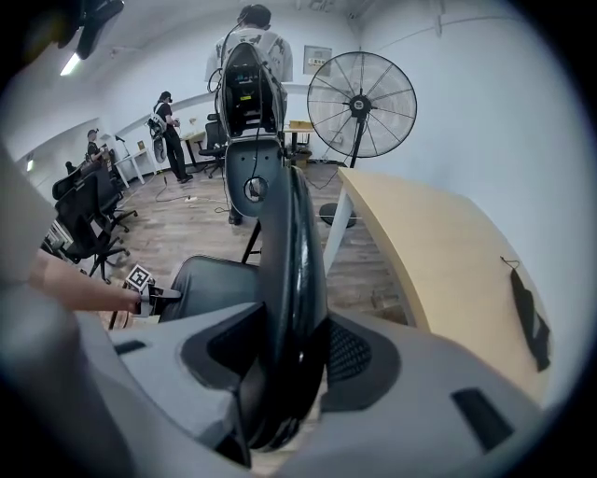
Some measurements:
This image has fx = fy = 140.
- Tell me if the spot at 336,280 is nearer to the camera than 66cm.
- nope
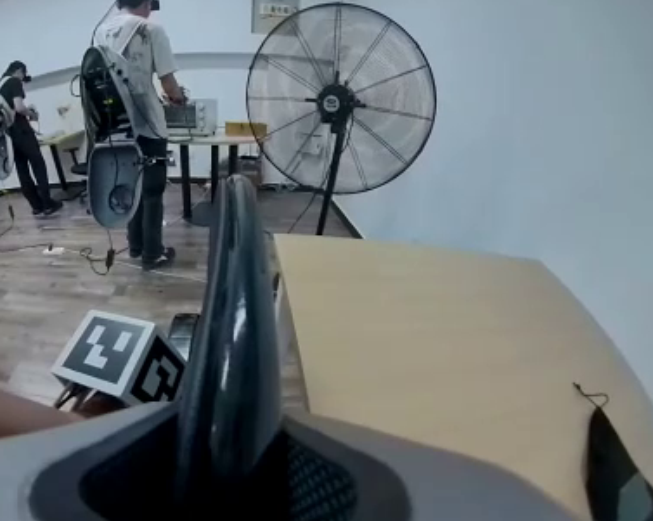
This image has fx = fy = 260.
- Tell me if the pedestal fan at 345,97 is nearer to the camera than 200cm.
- yep
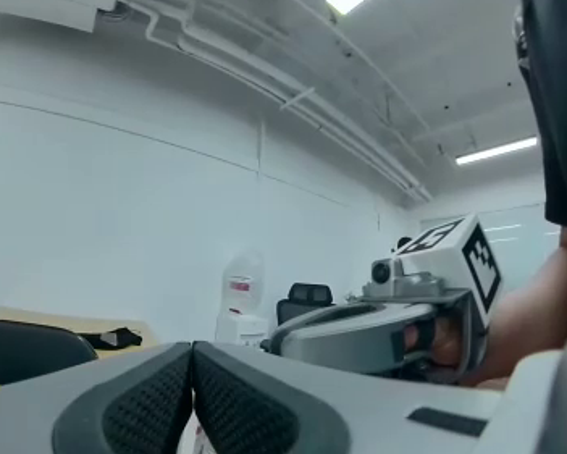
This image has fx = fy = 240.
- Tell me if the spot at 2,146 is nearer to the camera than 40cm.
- nope
